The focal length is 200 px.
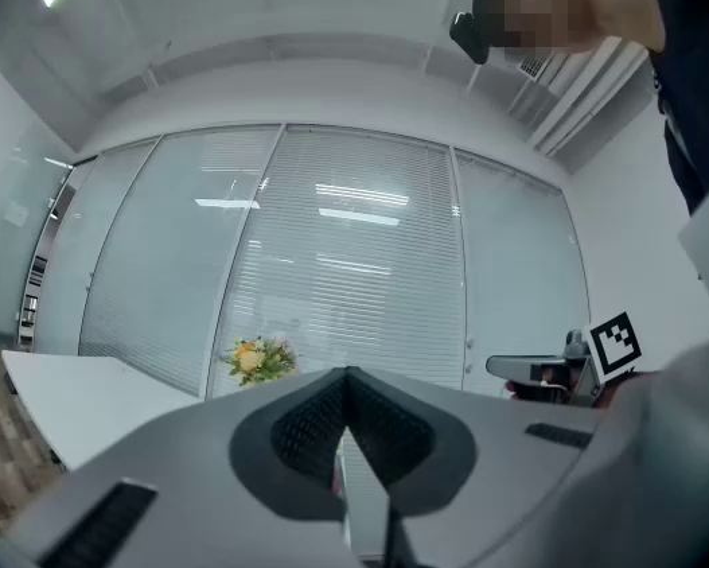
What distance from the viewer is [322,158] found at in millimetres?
970

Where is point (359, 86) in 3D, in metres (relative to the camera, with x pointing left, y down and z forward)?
(-0.063, -1.478, 1.131)

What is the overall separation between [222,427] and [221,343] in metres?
0.863

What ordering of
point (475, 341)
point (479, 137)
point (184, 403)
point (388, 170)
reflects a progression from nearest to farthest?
point (184, 403), point (475, 341), point (388, 170), point (479, 137)

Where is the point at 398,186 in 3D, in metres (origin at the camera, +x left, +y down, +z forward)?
(-0.235, -0.503, 0.969)

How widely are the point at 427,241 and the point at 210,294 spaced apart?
3.284 ft

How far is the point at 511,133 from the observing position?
1.198 metres

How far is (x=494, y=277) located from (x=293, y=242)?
0.971 metres

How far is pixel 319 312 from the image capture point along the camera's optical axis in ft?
2.607

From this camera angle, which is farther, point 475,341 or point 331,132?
point 331,132

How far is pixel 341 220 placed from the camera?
893 mm

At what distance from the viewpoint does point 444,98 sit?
1205mm

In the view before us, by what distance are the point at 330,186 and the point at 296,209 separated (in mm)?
209

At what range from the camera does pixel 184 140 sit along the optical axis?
91.5 cm

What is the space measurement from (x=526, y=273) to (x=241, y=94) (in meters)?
2.253

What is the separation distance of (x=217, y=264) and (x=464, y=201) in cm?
128.8

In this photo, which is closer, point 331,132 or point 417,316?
point 417,316

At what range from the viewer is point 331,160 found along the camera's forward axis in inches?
38.21

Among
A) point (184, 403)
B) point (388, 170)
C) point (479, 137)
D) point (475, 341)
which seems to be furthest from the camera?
point (479, 137)

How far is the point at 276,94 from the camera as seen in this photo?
40.98 inches

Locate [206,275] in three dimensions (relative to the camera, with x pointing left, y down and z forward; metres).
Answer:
(0.654, -0.032, 0.765)

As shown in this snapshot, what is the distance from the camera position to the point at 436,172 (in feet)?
3.344
